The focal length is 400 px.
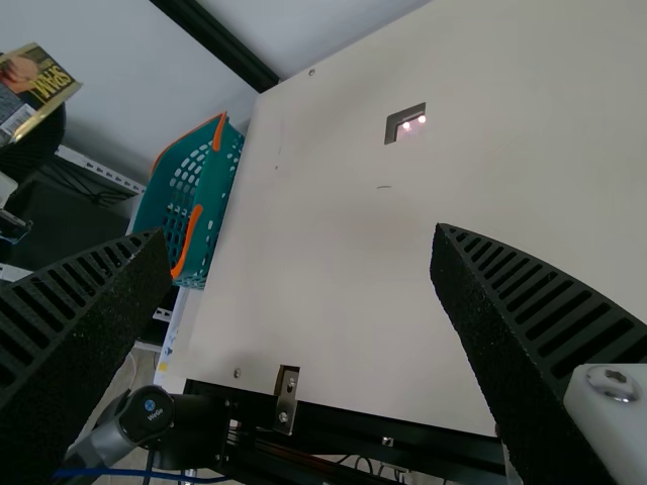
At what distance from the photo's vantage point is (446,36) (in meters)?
0.566

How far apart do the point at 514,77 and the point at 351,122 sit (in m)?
0.248

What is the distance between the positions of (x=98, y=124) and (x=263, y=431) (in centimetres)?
108.0

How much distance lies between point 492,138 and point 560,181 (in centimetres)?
9.8

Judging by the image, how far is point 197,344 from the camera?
693 millimetres

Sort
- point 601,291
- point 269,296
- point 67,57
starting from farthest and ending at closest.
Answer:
point 67,57, point 269,296, point 601,291

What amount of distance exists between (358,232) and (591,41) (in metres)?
0.336

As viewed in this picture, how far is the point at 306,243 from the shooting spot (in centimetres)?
60.0

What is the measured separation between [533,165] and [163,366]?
121.0 centimetres

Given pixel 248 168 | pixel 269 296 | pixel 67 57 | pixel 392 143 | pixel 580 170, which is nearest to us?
pixel 580 170

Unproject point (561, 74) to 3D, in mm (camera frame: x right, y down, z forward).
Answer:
(260, -184, 430)

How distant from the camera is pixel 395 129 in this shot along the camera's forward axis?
0.565 metres

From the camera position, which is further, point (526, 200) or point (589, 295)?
point (526, 200)

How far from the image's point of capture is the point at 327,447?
1.515 feet

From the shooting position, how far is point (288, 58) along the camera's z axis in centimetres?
83.1

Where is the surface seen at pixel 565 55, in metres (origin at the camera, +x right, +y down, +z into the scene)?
(0.267, -0.207, 0.435)

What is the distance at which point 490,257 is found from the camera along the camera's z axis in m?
0.094

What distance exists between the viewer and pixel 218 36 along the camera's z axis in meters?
0.765

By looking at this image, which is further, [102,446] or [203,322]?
[203,322]

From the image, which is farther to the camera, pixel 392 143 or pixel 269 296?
pixel 269 296

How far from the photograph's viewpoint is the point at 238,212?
2.496 ft

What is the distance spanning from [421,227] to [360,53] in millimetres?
382

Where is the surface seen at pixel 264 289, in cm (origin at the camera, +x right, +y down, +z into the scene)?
(-9.4, 7.5, 62.7)
